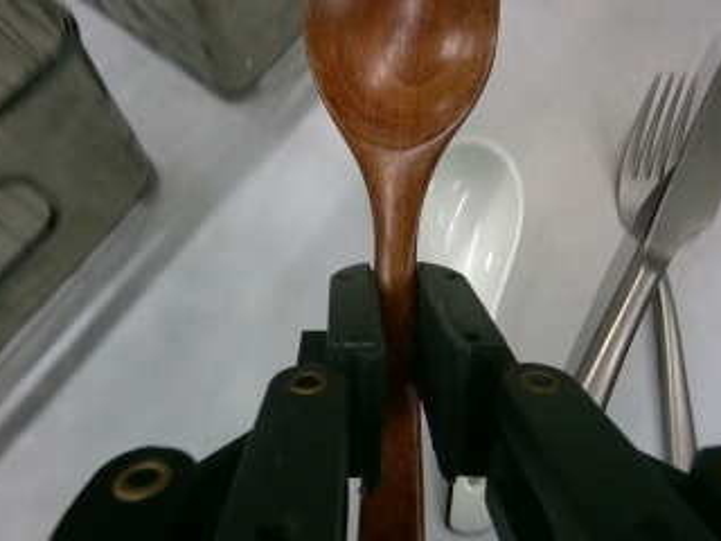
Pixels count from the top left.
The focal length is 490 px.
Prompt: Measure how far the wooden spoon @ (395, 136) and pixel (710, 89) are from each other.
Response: The distance is about 198mm.

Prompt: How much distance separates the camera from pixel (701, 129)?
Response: The camera is 203mm from pixel (701, 129).

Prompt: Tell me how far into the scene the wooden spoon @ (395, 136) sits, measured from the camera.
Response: 86mm from the camera.

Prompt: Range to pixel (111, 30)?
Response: Roughly 192mm.

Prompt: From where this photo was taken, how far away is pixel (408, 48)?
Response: About 84mm.

